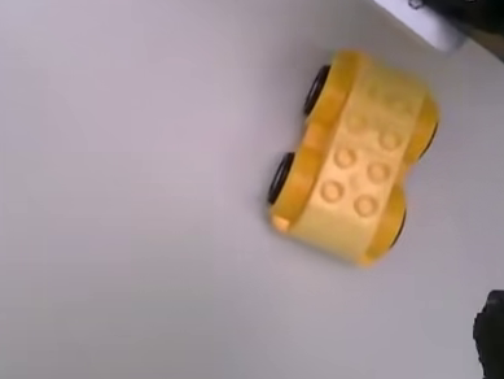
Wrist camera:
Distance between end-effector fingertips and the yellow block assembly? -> 0.135 m
